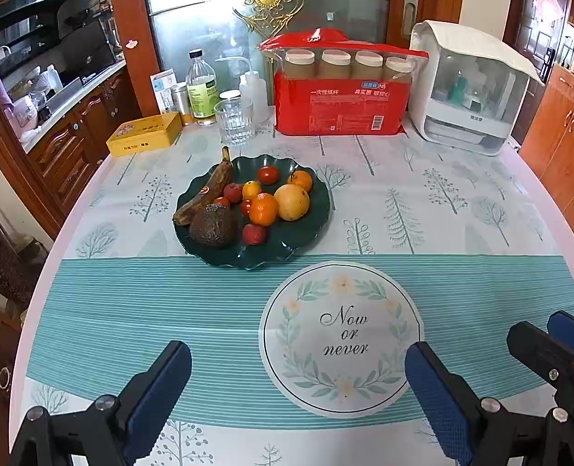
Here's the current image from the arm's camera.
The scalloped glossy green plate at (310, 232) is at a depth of 392 mm.
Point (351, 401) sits 261 mm from the camera.
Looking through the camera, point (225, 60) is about 600 mm away.
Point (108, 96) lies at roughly 1464 mm from the camera.
